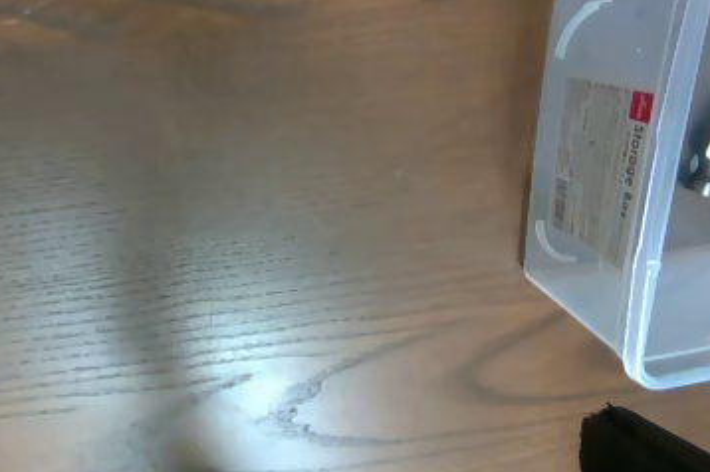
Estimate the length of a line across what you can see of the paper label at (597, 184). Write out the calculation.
True size ~ 7.5 cm
Opposite edges: (588, 245), (612, 87)
Apparent size = sqrt((612 - 588)**2 + (245 - 87)**2) = 160 px
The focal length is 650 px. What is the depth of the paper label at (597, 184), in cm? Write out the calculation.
Distance = focal length * true size / apparent size = 650 * 7.5 / 160 = 30.5 cm
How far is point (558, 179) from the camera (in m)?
0.333
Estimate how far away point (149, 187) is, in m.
0.305
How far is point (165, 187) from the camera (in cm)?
30.7
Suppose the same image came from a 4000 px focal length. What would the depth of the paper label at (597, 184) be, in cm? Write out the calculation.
Distance = focal length * true size / apparent size = 4000 * 7.5 / 160 = 187.5 cm
